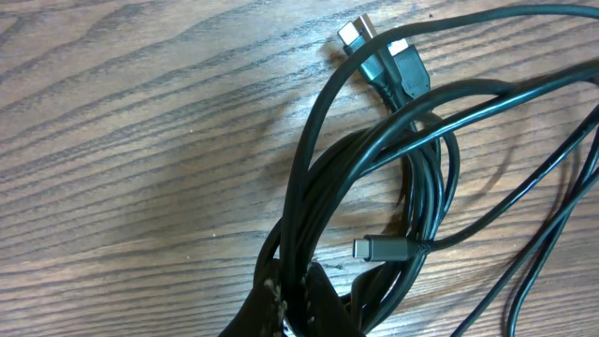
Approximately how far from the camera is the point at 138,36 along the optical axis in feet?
0.487

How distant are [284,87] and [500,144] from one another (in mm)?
131

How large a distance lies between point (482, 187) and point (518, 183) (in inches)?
0.92

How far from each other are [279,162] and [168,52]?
78mm

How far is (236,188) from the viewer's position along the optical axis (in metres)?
0.166

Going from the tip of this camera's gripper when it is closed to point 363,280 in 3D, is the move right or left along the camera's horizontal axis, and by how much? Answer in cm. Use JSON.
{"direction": "right", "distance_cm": 3.6}

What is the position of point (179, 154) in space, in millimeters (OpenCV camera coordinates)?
(-64, -7, 160)

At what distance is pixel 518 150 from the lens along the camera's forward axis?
0.590 feet

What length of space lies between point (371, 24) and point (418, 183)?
86mm

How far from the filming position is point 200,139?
0.160 metres

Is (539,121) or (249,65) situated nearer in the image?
(249,65)

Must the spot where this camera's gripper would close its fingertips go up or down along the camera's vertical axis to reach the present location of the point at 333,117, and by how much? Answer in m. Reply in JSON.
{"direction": "up", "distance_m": 0.062}

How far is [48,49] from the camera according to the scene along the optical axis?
0.146 m

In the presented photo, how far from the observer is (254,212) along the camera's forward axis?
17.0 cm

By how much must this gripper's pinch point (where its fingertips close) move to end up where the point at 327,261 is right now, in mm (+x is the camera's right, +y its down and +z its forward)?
(17, 21, 84)

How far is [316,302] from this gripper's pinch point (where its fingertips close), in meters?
0.029

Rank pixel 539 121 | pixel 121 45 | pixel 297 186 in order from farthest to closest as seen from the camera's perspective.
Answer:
pixel 539 121, pixel 121 45, pixel 297 186

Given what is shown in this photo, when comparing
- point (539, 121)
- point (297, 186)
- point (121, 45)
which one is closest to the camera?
point (297, 186)

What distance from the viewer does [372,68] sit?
0.491ft

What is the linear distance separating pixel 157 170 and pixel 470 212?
18.2 centimetres

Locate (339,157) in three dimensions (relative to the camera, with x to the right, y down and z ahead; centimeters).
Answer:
(1.2, -0.4, 9.8)

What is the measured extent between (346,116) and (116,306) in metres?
0.169

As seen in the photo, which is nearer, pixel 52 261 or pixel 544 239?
pixel 52 261

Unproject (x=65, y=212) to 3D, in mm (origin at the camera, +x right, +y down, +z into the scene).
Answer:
(-124, 23, 160)

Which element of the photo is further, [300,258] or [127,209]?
[127,209]

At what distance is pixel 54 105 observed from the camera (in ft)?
0.493

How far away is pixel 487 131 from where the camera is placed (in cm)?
17.6
